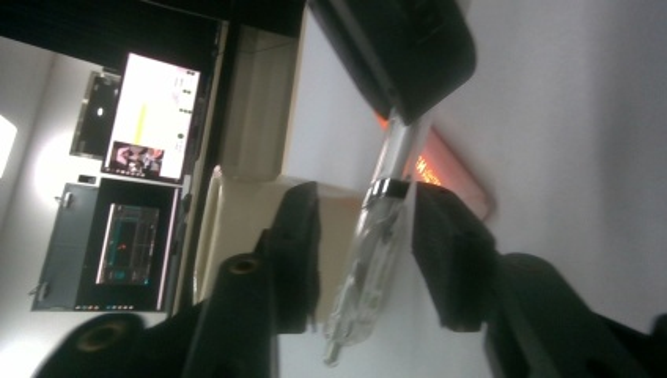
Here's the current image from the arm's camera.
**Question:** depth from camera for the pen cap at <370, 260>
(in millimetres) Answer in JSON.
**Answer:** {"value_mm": 101}

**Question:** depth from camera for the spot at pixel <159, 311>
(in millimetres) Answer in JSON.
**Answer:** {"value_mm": 1781}

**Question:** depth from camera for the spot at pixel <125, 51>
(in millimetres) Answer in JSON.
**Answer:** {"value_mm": 1682}

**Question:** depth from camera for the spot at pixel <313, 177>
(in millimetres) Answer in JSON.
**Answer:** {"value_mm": 367}

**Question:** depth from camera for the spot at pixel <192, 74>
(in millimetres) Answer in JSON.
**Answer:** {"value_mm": 1765}

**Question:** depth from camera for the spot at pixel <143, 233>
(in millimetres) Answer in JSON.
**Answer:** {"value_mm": 1755}

